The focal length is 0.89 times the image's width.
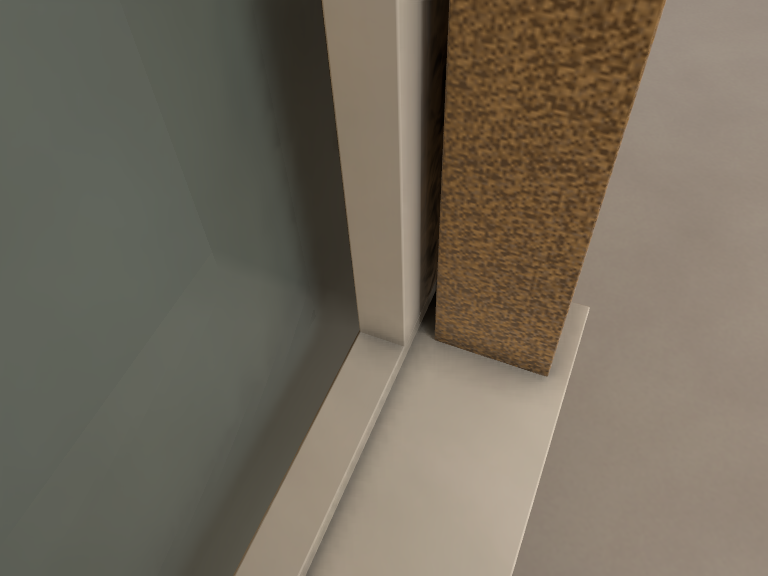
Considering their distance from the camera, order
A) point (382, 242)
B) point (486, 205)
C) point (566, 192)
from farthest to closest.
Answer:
point (382, 242) → point (486, 205) → point (566, 192)

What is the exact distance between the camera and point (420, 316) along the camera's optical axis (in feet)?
2.35

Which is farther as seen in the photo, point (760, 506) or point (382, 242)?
point (760, 506)

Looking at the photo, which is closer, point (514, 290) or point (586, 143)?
point (586, 143)

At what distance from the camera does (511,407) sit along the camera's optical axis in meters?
0.67

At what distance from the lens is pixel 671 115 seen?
64.14 inches

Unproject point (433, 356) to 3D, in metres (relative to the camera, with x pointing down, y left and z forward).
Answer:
(0.070, -0.050, 0.703)

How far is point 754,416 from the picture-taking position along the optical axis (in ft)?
3.83

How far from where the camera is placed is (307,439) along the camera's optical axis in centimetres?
63.2

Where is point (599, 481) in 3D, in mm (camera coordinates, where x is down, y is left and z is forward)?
(311, -346, 1110)

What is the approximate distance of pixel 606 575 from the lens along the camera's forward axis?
3.361ft

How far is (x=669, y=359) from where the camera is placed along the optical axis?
4.063ft

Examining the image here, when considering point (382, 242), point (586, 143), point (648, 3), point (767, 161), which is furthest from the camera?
point (767, 161)

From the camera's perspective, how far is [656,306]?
130.8 cm

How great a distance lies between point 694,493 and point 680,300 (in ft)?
1.25

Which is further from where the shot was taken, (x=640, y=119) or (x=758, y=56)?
(x=758, y=56)

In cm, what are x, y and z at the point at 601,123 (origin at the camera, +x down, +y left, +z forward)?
(-10.4, -13.7, 43.6)

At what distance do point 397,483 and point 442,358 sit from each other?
13.8 centimetres

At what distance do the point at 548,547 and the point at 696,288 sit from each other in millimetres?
596

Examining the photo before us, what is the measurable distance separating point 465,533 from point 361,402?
0.15 m

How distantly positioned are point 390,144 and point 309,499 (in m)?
0.32

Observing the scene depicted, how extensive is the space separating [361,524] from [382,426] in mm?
94

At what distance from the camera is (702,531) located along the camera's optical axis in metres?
1.06
